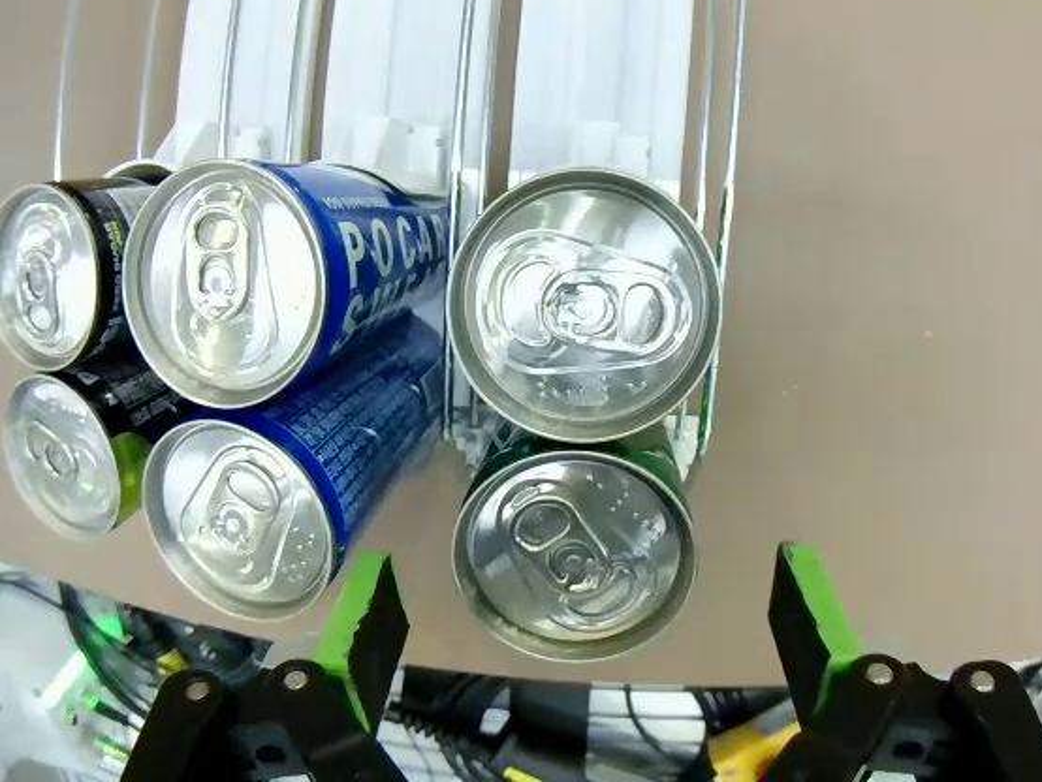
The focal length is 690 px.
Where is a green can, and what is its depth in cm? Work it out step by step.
Position in the image: (574, 555)
Opposite edges: (453, 546), (694, 543)
Size in pixels = √((694 − 453)² + (546 − 543)²) = 241 px
Physical size ≈ 5.0 cm
Distance from the camera = focal length × physical size ÷ size in pixels = 690 × 5.0 ÷ 241 = 14.3 cm
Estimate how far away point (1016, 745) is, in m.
0.071
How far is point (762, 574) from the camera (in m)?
0.296
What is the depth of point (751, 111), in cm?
25.1
